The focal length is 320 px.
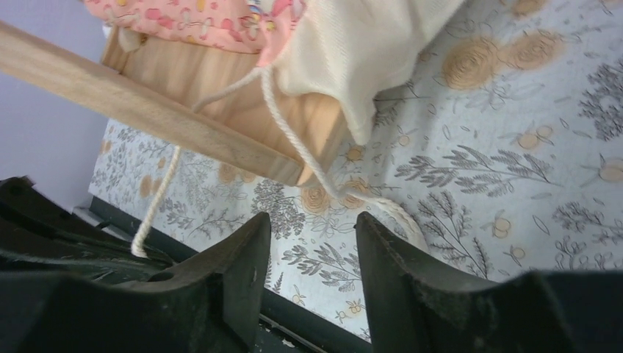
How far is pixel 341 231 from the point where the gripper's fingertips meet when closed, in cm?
14.6

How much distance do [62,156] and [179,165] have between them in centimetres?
40.2

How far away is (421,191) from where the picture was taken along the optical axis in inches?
9.98

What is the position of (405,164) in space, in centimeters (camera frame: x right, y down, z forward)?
(7.6, -1.3, 26.6)

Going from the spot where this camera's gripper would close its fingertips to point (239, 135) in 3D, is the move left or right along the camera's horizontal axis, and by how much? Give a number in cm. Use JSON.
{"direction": "left", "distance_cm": 3.8}

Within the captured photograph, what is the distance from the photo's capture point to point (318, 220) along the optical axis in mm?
308

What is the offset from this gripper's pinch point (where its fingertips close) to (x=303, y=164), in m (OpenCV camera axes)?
(-0.006, -0.028, 0.051)

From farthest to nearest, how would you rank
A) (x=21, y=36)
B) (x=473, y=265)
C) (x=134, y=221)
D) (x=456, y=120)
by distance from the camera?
(x=134, y=221)
(x=456, y=120)
(x=473, y=265)
(x=21, y=36)

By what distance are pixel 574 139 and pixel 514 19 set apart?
103 millimetres

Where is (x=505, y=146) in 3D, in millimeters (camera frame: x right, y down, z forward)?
(136, -24, 224)

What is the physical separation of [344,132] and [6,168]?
0.75 meters

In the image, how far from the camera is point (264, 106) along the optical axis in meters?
0.24

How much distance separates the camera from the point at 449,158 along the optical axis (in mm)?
246

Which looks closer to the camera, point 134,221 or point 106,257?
point 106,257

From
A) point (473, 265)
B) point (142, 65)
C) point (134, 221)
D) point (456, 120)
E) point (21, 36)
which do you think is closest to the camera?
point (21, 36)

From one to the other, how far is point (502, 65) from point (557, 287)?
253 mm

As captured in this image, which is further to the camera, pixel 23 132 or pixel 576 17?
pixel 23 132

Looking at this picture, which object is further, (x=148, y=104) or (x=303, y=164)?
(x=303, y=164)

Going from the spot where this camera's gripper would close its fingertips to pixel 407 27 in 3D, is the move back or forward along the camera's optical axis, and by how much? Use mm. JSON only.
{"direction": "forward", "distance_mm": 22}

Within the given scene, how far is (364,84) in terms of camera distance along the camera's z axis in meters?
0.17

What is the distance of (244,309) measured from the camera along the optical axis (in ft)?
0.31

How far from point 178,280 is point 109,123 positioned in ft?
2.49

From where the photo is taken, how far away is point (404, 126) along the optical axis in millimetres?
273

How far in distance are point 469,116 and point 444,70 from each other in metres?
0.05

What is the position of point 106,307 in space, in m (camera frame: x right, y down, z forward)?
(-0.026, 0.016, 0.039)

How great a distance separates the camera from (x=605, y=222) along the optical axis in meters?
0.18

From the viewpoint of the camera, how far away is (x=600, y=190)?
0.19 meters
